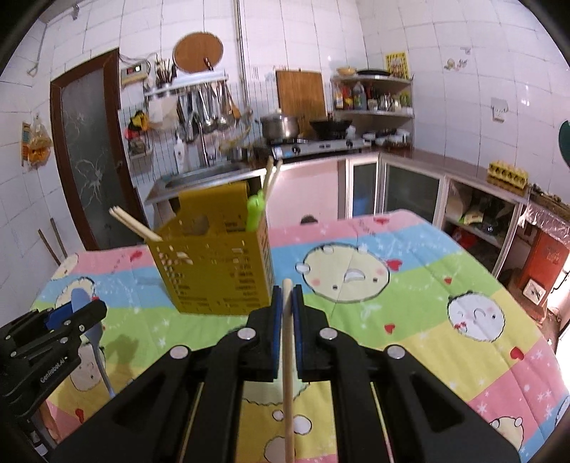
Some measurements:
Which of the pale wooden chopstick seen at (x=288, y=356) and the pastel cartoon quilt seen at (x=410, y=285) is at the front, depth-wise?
pale wooden chopstick

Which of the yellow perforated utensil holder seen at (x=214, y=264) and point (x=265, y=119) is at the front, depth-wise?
yellow perforated utensil holder seen at (x=214, y=264)

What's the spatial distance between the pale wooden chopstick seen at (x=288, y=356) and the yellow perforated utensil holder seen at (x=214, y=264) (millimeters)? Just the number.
171

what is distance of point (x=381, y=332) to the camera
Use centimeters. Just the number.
23.3

